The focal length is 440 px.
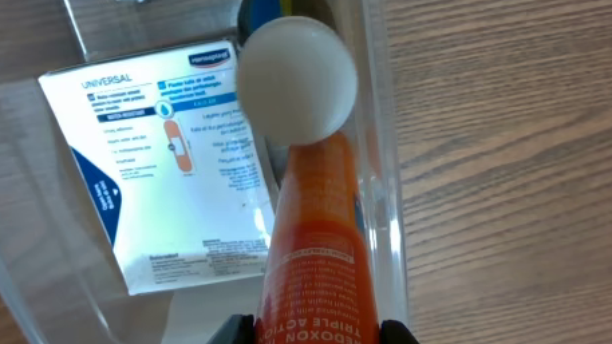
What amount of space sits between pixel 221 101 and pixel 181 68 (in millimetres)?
19

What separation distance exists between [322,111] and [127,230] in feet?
0.441

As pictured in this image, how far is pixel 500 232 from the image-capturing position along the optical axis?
25.7 centimetres

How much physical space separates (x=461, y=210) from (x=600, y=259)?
4.02 inches

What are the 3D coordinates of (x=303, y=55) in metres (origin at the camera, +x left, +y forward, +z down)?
(0.001, 0.103, -0.027)

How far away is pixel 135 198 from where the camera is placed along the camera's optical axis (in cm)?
19.5

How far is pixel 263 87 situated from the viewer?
4.16 inches

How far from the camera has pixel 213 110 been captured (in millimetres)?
177

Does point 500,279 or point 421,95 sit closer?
point 421,95

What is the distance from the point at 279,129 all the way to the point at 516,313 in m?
0.248

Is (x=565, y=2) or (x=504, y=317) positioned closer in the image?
(x=565, y=2)

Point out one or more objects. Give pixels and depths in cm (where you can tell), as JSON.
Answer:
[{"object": "white cap", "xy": [296, 80], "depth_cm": 10.5}, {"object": "small dark bottle", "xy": [272, 3]}, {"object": "white plaster box", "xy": [158, 172], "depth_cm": 19.0}]

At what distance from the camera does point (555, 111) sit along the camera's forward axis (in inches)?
9.03

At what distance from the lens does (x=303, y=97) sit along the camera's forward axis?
106 mm

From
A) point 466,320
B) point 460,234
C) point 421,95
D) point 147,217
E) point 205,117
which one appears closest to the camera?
point 205,117

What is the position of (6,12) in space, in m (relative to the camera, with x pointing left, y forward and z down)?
(0.137, 0.201, -0.073)

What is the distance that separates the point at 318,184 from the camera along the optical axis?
119mm

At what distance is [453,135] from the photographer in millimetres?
233
